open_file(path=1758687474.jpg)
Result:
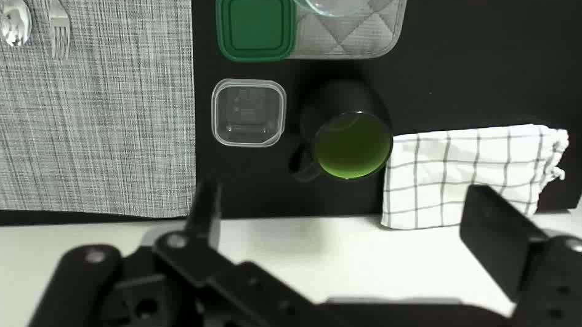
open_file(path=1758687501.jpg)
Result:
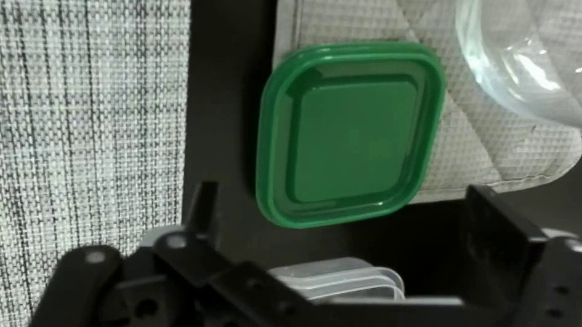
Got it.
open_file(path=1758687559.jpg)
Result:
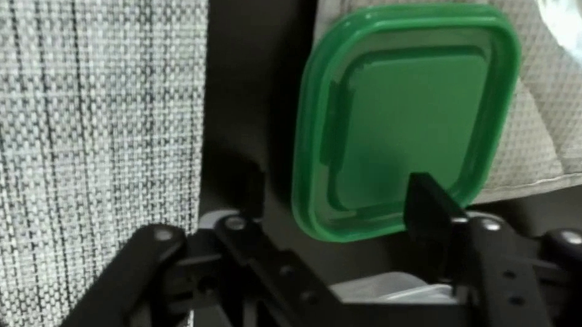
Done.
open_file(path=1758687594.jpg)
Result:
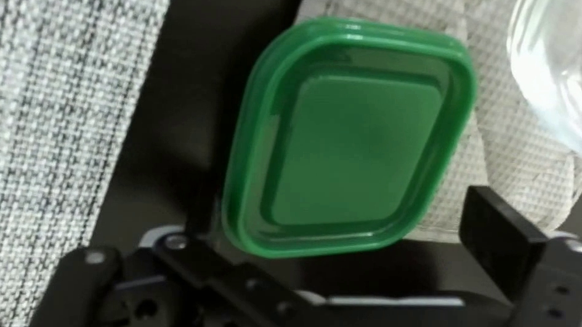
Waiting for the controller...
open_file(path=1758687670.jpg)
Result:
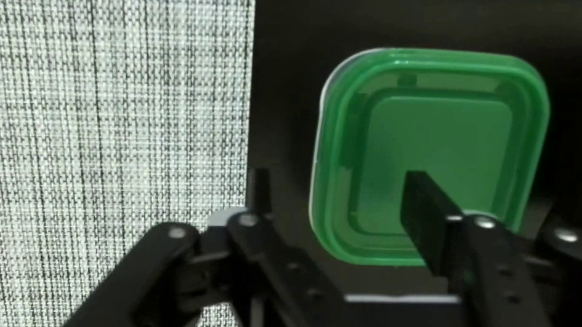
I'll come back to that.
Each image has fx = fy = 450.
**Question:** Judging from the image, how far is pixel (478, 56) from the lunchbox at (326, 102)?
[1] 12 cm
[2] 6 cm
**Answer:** [2] 6 cm

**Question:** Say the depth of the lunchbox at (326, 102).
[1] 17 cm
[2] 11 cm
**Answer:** [1] 17 cm

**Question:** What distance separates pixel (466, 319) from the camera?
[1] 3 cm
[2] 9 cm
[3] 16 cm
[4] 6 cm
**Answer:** [2] 9 cm

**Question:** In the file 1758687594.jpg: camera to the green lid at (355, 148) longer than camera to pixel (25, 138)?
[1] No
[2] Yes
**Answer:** [2] Yes

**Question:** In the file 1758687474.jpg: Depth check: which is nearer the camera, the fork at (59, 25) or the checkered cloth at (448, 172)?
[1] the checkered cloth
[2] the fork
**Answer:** [2] the fork

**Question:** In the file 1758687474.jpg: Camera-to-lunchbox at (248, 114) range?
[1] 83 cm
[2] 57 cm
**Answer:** [2] 57 cm

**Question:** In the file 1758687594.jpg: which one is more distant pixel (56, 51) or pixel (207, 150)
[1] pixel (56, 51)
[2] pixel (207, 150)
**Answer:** [2] pixel (207, 150)

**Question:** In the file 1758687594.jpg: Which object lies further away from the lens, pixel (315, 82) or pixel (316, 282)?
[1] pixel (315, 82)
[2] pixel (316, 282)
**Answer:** [2] pixel (316, 282)

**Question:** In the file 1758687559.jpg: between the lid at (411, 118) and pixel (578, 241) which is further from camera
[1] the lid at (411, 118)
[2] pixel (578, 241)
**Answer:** [1] the lid at (411, 118)

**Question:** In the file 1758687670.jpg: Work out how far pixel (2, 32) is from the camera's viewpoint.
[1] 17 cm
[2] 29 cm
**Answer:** [1] 17 cm

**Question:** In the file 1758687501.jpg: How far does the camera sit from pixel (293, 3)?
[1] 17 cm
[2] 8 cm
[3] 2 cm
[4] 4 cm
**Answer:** [1] 17 cm

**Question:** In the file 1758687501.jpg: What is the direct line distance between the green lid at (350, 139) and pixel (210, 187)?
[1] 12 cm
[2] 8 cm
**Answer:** [2] 8 cm

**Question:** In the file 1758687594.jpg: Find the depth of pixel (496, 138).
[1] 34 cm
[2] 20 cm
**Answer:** [2] 20 cm

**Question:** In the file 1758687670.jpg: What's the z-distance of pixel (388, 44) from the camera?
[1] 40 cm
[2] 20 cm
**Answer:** [2] 20 cm

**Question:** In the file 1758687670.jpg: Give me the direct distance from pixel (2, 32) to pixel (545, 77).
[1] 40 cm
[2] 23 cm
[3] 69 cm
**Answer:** [2] 23 cm

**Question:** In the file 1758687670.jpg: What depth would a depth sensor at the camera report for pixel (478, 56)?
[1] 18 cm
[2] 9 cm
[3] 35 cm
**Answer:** [1] 18 cm

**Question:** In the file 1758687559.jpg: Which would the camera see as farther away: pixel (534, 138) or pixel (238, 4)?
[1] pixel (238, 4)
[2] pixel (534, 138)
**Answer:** [2] pixel (534, 138)

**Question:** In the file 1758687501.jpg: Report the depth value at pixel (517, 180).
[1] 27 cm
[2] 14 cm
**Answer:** [1] 27 cm

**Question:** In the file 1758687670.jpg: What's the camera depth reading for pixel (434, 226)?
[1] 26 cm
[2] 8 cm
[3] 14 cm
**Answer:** [3] 14 cm

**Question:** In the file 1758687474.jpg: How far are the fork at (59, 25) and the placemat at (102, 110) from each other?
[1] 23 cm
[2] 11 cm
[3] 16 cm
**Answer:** [2] 11 cm

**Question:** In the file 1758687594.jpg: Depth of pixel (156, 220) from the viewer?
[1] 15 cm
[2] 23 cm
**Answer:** [1] 15 cm

